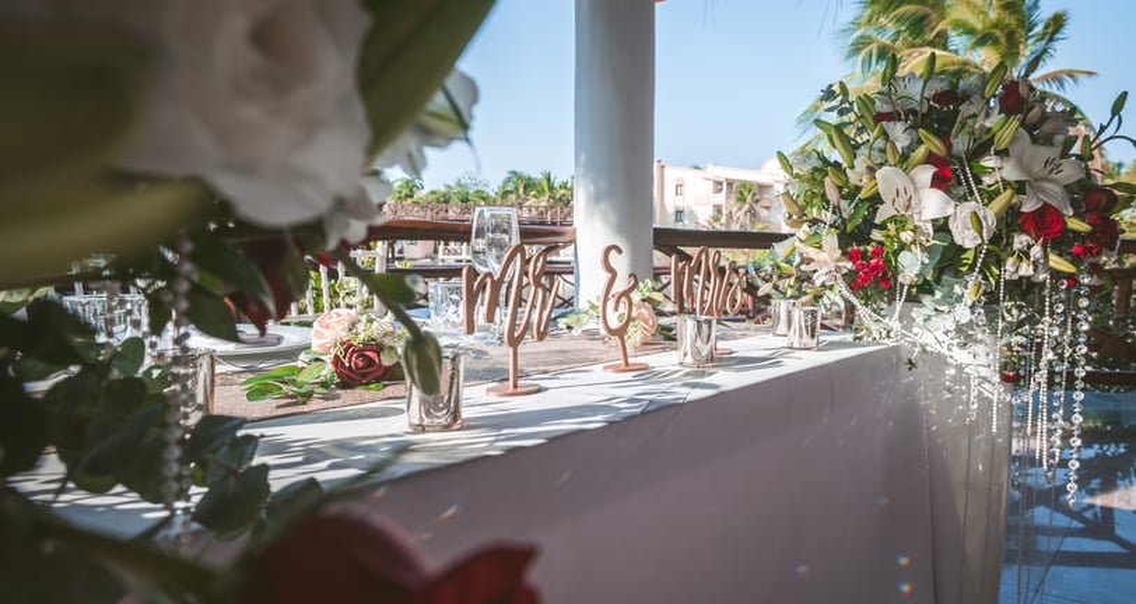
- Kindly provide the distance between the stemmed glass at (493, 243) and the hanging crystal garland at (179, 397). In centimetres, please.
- about 88.5 centimeters
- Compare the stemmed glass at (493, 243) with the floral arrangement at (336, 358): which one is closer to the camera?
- the floral arrangement
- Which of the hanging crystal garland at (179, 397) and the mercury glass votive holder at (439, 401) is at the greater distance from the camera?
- the mercury glass votive holder
